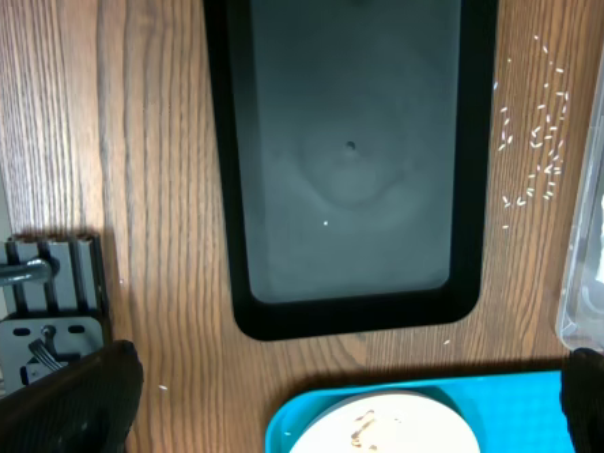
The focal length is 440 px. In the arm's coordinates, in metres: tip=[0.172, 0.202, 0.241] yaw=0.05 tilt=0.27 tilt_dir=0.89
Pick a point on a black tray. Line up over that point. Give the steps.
Black tray: pixel (350, 45)
Spot straight below the gripper: (293, 171)
Offset right in the picture ≈ 0.043 m
Offset up in the picture ≈ 0.090 m
Picture right, in the arm's axes = (cos(yaw), sin(yaw)) = (cos(0.05), sin(0.05)) = (0.999, 0.050)
Picture up, in the arm's axes = (-sin(yaw), cos(yaw)) = (-0.050, 0.999)
Move = offset right · picture right + offset up · picture up = 0.043 · (0.999, 0.050) + 0.090 · (-0.050, 0.999) = (0.038, 0.092) m
New position = tip + move = (0.172, 0.202) + (0.038, 0.092) = (0.210, 0.294) m
Distance to move = √(0.038² + 0.092²) = 0.100 m
Lined up already (within 0.02 m)? 0.100 ≥ 0.02, so no
